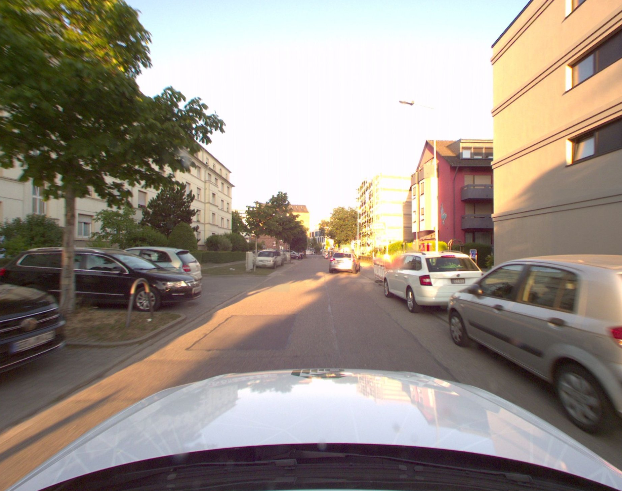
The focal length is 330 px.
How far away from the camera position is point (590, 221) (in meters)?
11.9

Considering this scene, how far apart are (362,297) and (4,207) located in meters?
19.7

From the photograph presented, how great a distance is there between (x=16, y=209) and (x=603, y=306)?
24442 mm

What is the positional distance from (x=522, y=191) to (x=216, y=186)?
1731 inches

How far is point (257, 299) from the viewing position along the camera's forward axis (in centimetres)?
974

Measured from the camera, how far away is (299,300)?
9382 millimetres

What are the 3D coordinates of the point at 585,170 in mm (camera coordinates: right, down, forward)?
(10012, -2695, 11828)

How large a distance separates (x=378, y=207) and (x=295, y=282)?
37.8 metres

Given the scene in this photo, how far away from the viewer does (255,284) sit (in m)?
14.4

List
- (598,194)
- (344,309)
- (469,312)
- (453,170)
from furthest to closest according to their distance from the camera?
(453,170) > (598,194) > (344,309) > (469,312)

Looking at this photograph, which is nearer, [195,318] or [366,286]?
[195,318]

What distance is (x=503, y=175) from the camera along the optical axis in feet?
56.2

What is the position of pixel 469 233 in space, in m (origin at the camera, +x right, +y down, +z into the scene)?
(15.57, -1.17, 31.99)

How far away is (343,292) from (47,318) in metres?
8.33

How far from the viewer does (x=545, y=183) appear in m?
13.9

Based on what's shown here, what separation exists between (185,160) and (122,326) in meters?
3.86

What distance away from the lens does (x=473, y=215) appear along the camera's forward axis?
31.6 meters

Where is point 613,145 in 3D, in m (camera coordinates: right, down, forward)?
(10.11, -3.31, 10.85)

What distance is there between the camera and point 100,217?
20.2 metres

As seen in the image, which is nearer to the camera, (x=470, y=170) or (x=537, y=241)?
(x=537, y=241)

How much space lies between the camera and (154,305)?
7724 millimetres

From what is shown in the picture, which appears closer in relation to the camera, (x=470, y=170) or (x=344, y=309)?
(x=344, y=309)

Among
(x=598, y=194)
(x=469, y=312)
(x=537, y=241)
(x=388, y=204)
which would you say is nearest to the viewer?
(x=469, y=312)
